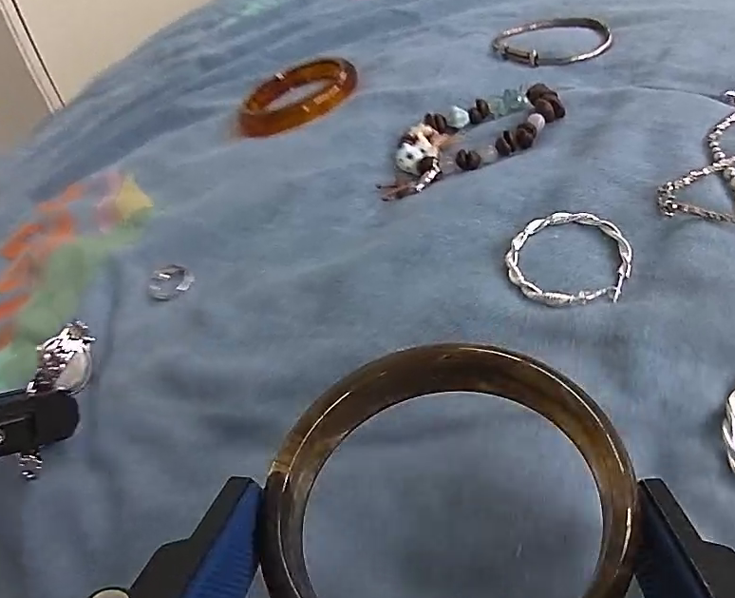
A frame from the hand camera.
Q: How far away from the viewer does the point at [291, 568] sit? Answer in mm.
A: Roughly 103 mm
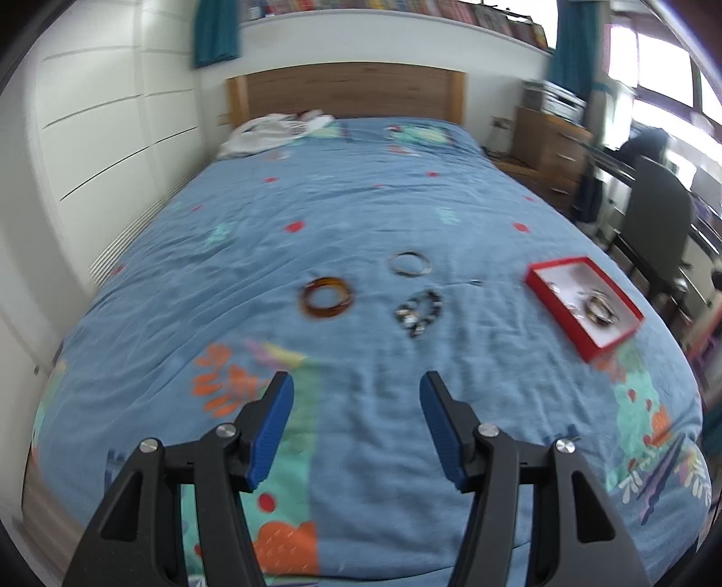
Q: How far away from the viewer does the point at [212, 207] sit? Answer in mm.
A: Roughly 689 mm
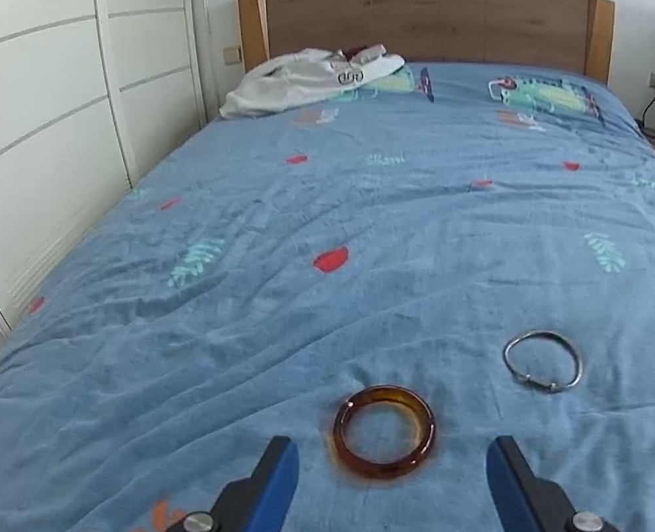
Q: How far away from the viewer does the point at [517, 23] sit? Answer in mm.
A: Roughly 1326 mm
